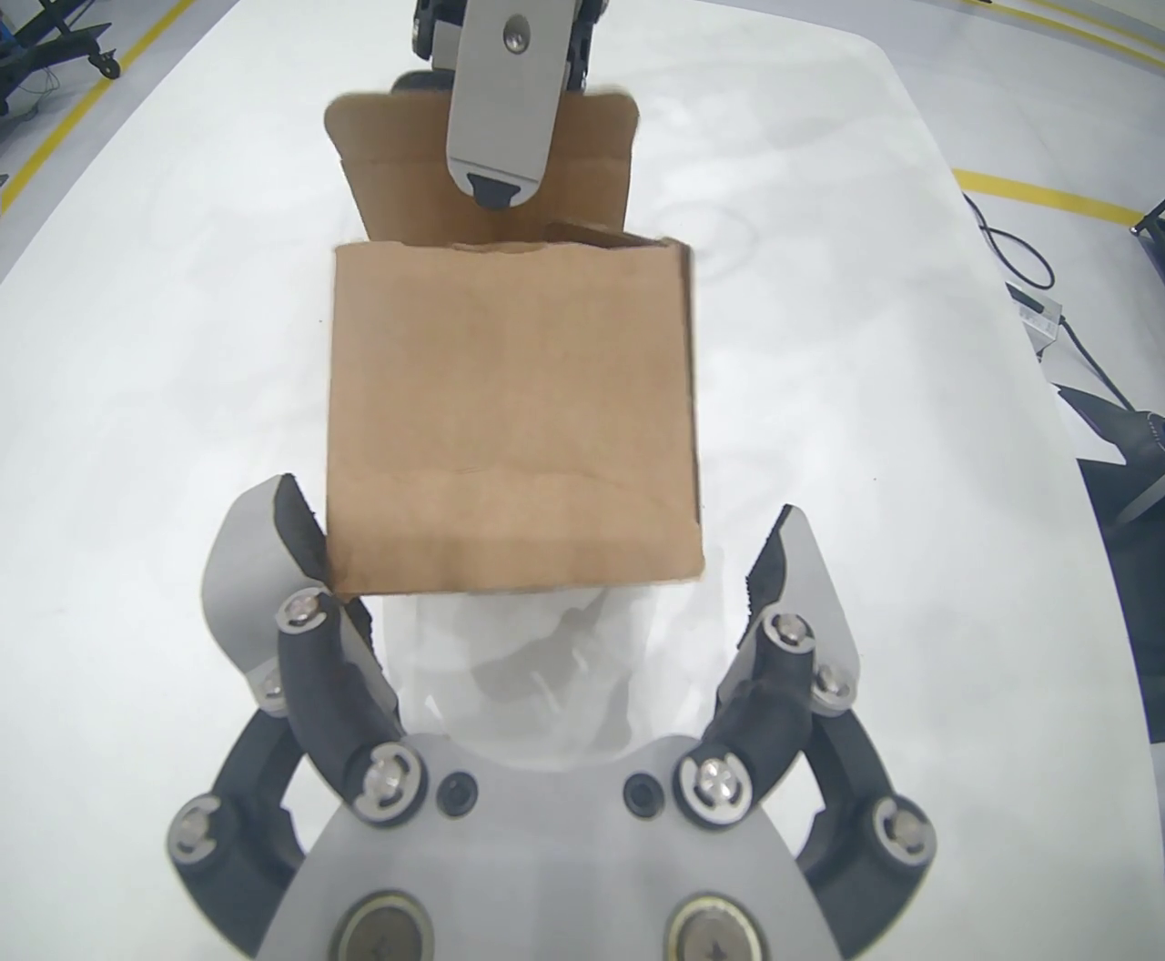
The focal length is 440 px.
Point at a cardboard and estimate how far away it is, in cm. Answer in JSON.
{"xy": [511, 425], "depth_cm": 9.8}
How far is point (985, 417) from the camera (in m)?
0.209
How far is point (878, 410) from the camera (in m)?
0.207
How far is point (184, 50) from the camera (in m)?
1.474
